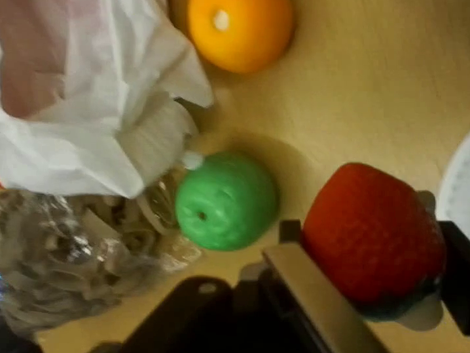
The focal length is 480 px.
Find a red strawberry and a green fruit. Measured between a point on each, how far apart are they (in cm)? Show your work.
Red strawberry: pixel (373, 241), depth ≈ 12.7 cm
Green fruit: pixel (228, 204), depth ≈ 35.4 cm
Gap in the image plane ≈ 6.3 cm
Depth gap = 35.4 - 12.7 = 22.7 cm
Total distance = √(gap in the image plane² + depth gap²) = √(6.3² + 22.7²) = 23.6 cm
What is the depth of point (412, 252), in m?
0.128
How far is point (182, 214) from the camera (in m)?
0.369
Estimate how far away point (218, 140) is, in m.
0.426
